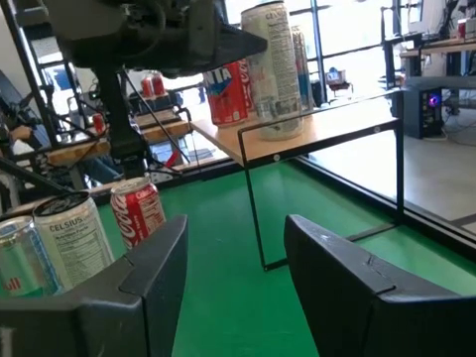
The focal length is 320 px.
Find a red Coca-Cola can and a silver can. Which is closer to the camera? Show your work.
Red Coca-Cola can: at (222, 78), depth ~ 54.2 cm
Silver can: at (68, 222), depth ~ 33.3 cm
Comparison: 33.3 < 54.2
Closer: silver can
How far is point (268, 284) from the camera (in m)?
0.395
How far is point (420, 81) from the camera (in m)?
3.217
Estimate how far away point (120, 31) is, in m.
0.272
